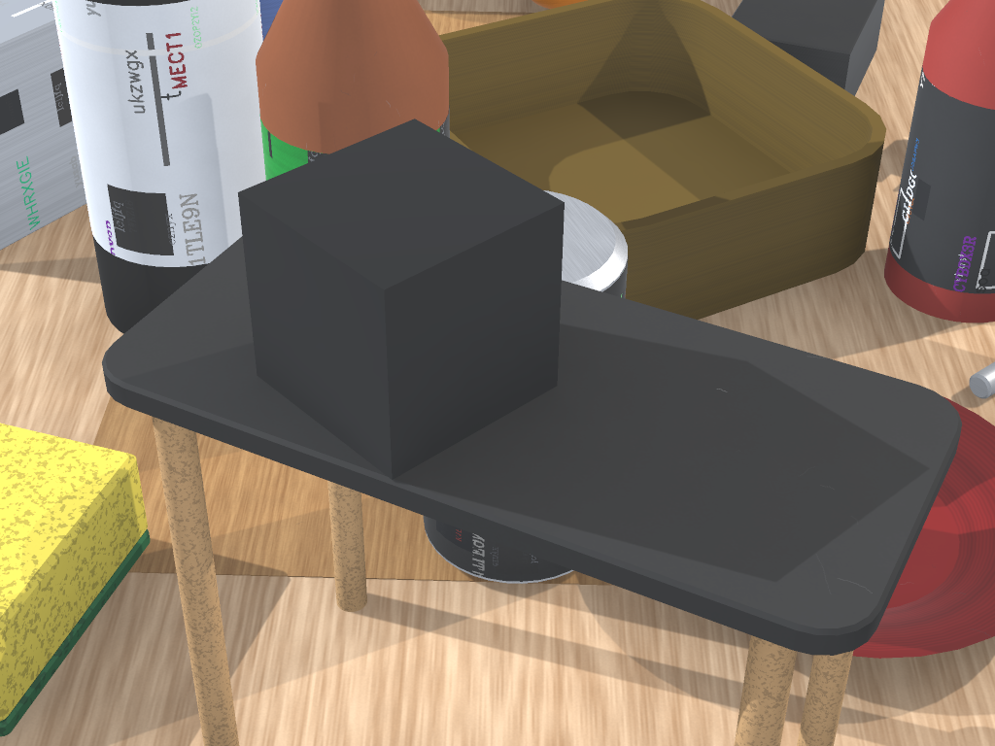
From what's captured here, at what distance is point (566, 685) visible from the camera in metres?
0.511

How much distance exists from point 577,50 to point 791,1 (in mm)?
117

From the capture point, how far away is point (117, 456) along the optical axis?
0.535 metres

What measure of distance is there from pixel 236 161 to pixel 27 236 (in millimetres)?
155

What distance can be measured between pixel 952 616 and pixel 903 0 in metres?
0.512

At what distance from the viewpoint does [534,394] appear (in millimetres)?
389

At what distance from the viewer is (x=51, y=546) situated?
50.0cm

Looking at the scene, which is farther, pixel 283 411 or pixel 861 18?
pixel 861 18

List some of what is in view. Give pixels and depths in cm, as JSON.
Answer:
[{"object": "bin", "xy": [674, 141], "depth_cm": 78.6}]

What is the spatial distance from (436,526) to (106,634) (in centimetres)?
11.5

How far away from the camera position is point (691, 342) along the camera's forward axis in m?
0.408

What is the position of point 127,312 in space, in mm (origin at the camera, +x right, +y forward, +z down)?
(-150, 649, -25)

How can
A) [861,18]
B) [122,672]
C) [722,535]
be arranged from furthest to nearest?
1. [861,18]
2. [122,672]
3. [722,535]

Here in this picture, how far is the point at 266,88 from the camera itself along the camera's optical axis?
1.784 ft

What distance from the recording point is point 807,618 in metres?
0.332

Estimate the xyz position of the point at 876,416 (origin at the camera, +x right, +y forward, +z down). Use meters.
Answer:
(0.092, 0.385, 0.010)

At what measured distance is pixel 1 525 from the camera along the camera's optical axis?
1.665 feet

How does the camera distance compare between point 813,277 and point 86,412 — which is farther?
point 813,277
